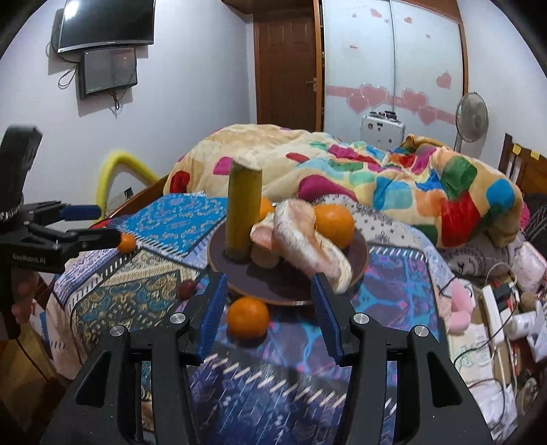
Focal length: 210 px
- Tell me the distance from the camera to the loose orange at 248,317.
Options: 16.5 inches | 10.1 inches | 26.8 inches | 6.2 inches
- 6.2 inches
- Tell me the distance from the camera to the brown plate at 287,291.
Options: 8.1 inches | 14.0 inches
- 8.1 inches
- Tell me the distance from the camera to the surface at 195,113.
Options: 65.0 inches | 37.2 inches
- 65.0 inches
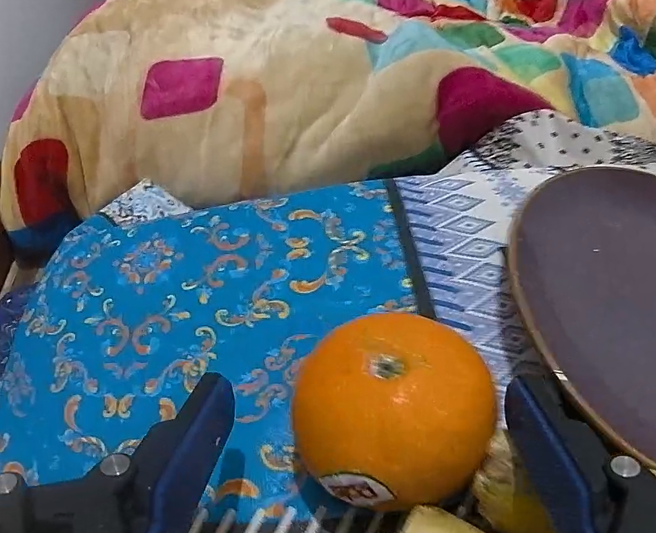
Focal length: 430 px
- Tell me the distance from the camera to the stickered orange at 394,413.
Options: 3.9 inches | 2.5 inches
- 3.9 inches
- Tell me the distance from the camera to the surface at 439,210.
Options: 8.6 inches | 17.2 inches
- 8.6 inches
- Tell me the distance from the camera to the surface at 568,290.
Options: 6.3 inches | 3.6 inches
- 6.3 inches
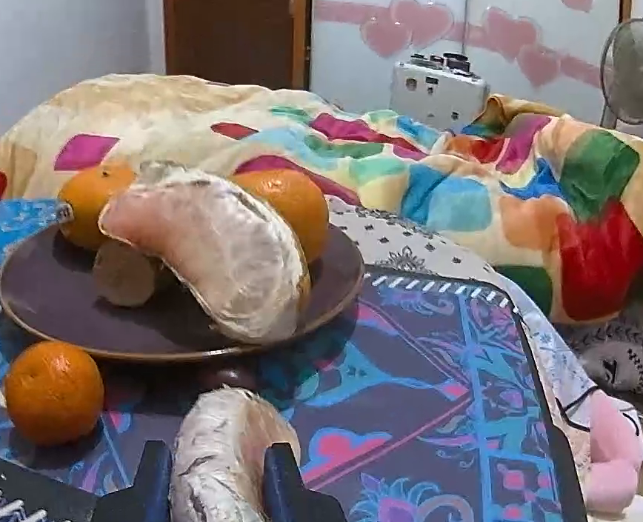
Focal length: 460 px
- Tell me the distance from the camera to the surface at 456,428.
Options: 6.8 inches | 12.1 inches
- 6.8 inches
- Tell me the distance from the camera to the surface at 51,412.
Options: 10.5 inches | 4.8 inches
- 4.8 inches
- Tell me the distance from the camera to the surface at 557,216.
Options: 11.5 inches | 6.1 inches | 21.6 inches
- 21.6 inches
